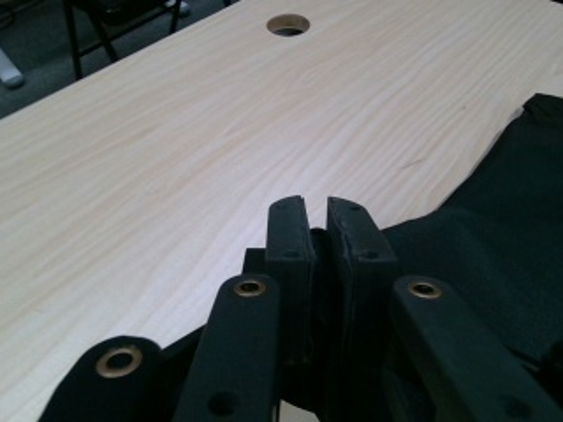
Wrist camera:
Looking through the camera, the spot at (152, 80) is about thirty-eight centimetres away.
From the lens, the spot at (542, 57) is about thirty-nine centimetres away.
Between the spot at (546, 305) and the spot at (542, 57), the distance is twenty-eight centimetres.
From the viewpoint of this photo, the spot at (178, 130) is thirty-three centimetres away.
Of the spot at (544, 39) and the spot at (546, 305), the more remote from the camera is the spot at (544, 39).
